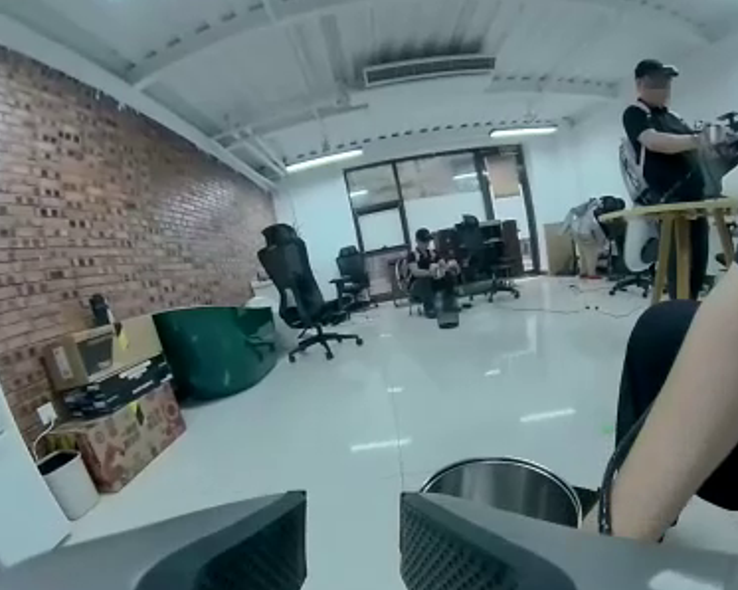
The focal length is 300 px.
Input: Compare the depth of the wastebasket seen at (505, 491) and the point at (117, 297). Which is farther?
Output: point at (117, 297)
Input: Along the viewing direction, how far away is the point at (418, 264) (m)? Just the number.
Output: 3.32
Input: The point at (398, 109) — depth (m)? Just the number.
Output: 3.75
Input: Estimate the distance from the camera to the point at (325, 585). [m] Just the number.
Output: 0.47
